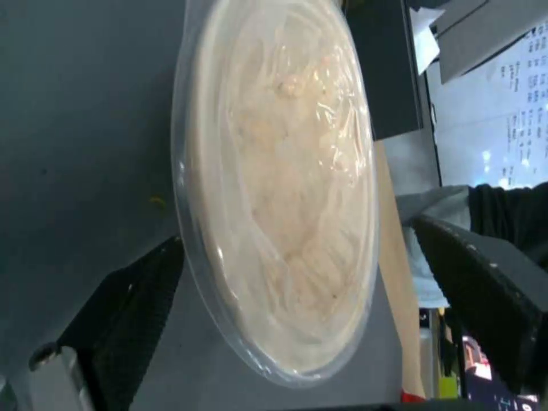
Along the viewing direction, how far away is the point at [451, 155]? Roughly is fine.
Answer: ~99 inches
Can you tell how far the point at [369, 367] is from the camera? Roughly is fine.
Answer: ~16 inches
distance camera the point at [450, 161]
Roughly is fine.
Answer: ~100 inches
